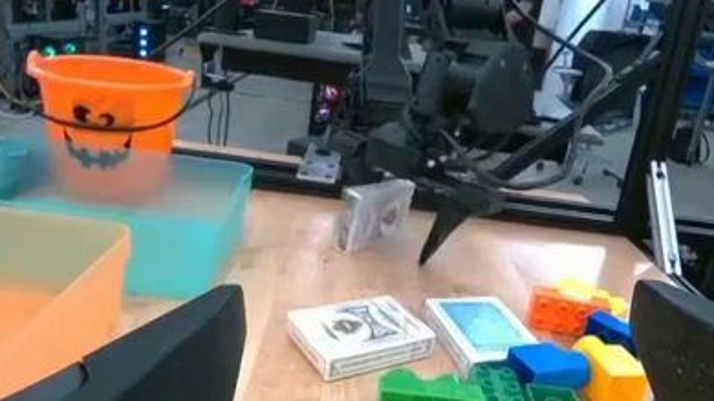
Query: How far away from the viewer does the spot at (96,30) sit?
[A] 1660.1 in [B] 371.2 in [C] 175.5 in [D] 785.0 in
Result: [C]
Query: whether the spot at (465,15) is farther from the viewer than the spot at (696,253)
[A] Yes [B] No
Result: [B]
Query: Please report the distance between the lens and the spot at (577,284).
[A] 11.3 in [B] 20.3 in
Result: [B]
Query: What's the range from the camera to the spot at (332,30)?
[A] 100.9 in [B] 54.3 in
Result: [B]
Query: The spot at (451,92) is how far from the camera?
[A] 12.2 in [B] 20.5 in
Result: [B]
